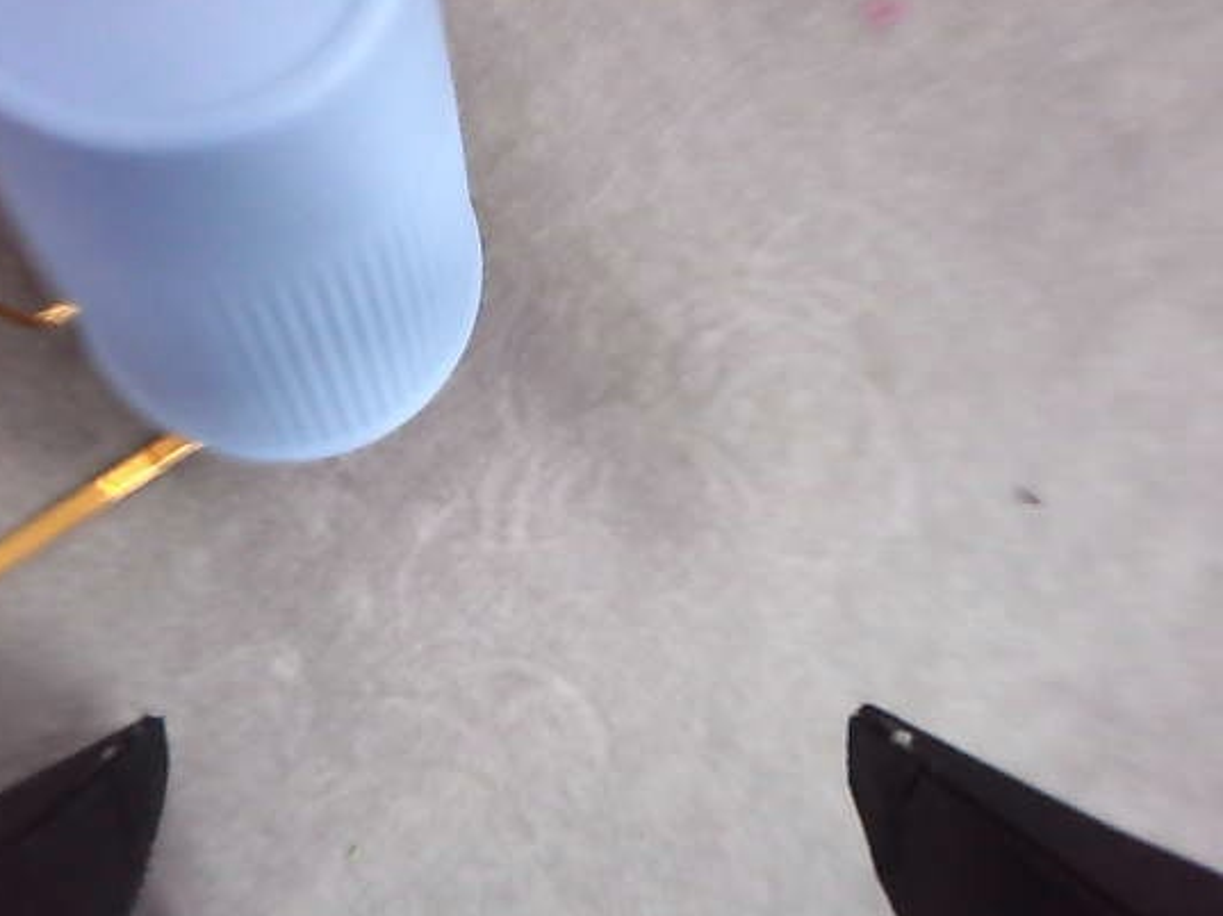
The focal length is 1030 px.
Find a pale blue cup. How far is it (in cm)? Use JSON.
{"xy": [228, 165], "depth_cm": 11.4}
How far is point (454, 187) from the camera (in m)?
0.160
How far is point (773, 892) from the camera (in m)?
0.264
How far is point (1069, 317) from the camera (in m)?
0.274
